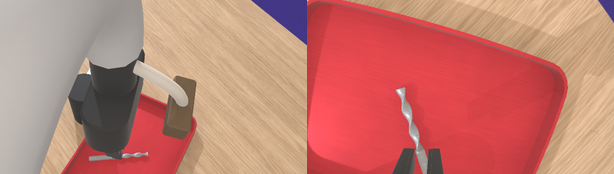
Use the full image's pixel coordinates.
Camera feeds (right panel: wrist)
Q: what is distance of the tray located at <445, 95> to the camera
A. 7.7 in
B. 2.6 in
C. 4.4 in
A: A
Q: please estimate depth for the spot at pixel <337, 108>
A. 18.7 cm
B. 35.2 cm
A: A
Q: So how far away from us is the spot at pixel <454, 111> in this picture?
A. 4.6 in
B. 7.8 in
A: B
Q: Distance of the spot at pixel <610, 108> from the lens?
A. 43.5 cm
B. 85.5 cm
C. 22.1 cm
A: C
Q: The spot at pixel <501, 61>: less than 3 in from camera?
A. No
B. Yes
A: A
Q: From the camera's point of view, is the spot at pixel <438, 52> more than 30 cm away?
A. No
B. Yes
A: A
